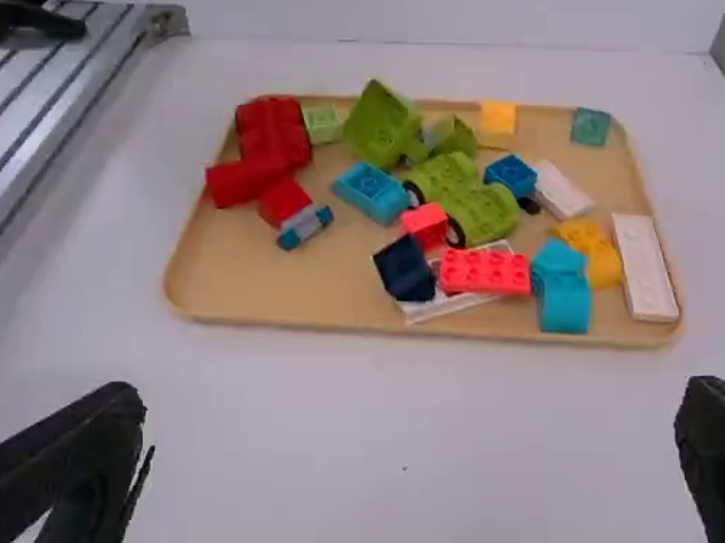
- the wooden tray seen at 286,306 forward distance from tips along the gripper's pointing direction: 0.265 metres.
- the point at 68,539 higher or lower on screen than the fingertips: Lower.
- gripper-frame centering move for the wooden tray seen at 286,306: Left by 0.091 metres / down by 0.172 metres.
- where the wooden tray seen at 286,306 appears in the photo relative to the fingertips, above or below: Above.
